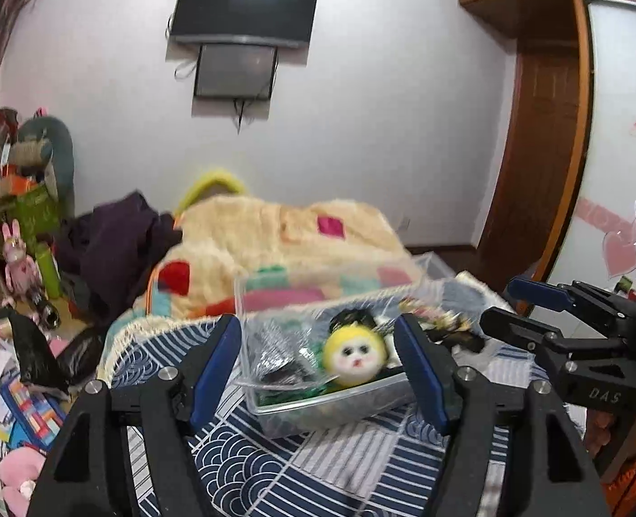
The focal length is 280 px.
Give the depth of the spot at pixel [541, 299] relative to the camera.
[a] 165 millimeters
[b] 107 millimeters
[a]
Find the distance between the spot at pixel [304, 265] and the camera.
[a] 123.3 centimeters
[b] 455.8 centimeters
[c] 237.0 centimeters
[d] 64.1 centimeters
[d]
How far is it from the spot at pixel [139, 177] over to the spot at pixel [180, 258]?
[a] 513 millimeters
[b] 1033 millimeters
[b]
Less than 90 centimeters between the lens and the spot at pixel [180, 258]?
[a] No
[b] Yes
[b]
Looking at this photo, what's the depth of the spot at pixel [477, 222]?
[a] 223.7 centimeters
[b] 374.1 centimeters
[a]
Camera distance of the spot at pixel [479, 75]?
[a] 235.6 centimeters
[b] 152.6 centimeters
[b]
